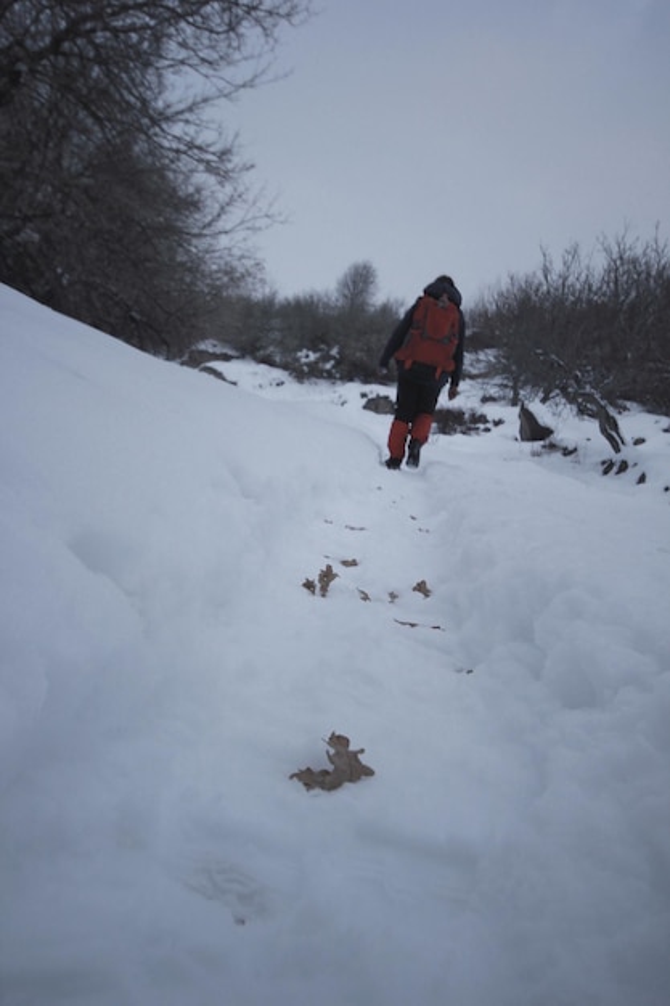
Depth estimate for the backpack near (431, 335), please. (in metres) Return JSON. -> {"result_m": 4.559}
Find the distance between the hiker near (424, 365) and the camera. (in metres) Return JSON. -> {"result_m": 4.658}
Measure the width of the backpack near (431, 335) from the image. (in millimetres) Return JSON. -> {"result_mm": 421}
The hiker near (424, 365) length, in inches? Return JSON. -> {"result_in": 68.8}
